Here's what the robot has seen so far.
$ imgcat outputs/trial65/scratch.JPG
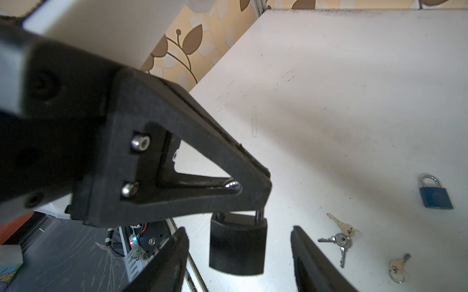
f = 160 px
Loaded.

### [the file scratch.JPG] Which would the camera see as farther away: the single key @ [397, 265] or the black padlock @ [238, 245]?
the single key

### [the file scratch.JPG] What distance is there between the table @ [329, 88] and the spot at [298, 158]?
approximately 0.18 m

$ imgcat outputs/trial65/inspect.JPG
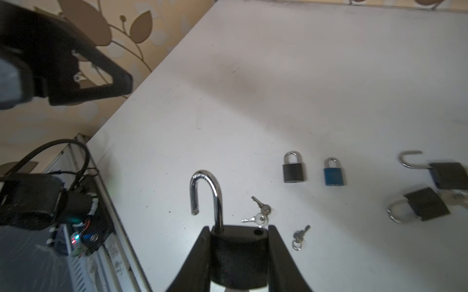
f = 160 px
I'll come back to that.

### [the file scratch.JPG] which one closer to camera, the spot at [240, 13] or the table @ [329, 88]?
the table @ [329, 88]

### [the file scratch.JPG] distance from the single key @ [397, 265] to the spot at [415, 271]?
approximately 0.02 m

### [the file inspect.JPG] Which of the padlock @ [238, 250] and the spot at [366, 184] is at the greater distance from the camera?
the spot at [366, 184]

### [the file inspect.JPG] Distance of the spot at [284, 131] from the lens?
approximately 0.32 m

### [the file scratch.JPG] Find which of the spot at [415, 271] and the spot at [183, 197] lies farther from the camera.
the spot at [415, 271]

